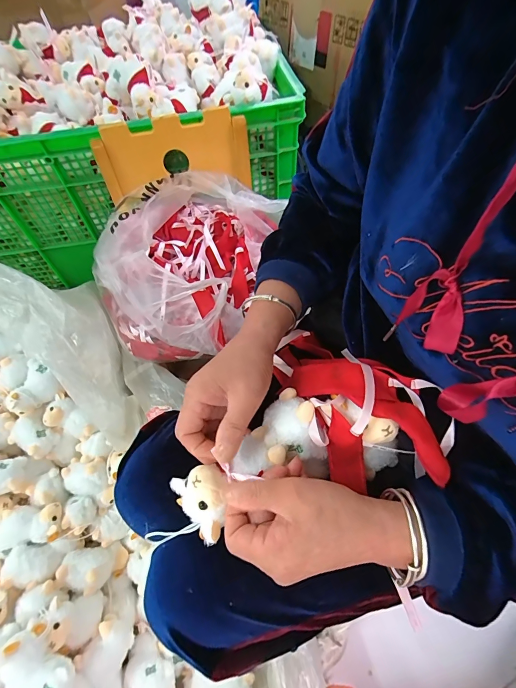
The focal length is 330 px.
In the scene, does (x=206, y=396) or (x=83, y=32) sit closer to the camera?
(x=206, y=396)

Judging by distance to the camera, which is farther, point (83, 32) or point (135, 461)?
point (83, 32)

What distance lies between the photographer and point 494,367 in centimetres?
21.6

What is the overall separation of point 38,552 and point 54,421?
0.727ft

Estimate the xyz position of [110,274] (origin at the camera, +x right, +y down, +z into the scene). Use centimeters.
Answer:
(-27.9, -13.0, 61.3)

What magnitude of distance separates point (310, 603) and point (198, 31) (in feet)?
3.662

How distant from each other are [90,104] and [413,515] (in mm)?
905

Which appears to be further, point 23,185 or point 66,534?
point 23,185

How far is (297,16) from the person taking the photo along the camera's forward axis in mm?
841

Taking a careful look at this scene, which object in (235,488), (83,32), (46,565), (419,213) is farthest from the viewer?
(83,32)

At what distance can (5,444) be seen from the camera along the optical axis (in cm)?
63.0

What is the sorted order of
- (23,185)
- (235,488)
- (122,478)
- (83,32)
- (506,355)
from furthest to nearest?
(83,32) → (23,185) → (122,478) → (235,488) → (506,355)

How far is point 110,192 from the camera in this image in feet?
2.211

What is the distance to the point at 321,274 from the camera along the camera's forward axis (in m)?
0.365

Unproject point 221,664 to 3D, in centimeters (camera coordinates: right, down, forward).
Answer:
(-3.1, 26.8, 27.2)

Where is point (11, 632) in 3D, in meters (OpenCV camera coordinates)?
(-0.369, 0.431, 0.486)

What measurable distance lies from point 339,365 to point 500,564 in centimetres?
18.6

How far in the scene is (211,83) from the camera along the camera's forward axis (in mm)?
709

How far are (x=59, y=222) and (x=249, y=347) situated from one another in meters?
0.680

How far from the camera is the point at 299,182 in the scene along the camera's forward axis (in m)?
0.389

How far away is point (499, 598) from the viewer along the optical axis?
0.232 m

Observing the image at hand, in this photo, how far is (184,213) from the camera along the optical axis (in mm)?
695

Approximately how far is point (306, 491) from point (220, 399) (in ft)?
0.346
